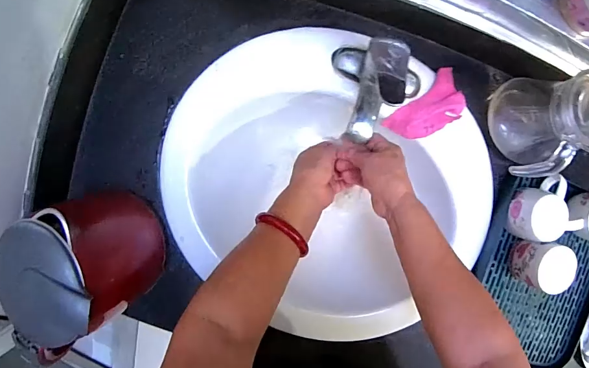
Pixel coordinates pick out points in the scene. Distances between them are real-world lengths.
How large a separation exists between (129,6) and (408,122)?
46.4 centimetres

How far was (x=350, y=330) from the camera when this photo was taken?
0.548 metres

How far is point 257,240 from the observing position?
0.434 meters

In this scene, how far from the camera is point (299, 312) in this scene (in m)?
0.564

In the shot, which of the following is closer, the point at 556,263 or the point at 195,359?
the point at 195,359

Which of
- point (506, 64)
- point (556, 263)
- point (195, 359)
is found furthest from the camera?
point (506, 64)

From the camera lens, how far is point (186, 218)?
0.552 metres

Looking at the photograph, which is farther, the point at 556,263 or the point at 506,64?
the point at 506,64

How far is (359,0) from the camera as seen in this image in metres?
0.518

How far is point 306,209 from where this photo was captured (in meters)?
0.478

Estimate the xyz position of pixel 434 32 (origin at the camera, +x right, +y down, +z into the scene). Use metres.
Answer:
(0.192, -0.222, 0.519)

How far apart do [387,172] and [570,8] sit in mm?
310

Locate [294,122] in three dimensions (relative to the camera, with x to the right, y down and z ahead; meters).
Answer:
(-0.001, -0.102, 0.659)

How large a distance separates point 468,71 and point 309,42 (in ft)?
0.779

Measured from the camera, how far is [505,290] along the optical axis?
539 mm

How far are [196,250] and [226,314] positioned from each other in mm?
209

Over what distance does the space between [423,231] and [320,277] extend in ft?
0.752

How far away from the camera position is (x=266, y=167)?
66.6cm

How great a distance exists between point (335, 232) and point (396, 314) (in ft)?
0.541

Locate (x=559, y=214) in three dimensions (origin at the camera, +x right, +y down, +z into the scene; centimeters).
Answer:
(35.9, 4.0, 45.6)

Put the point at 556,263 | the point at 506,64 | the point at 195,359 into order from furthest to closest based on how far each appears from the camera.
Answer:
1. the point at 506,64
2. the point at 556,263
3. the point at 195,359

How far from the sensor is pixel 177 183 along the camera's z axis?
550 mm
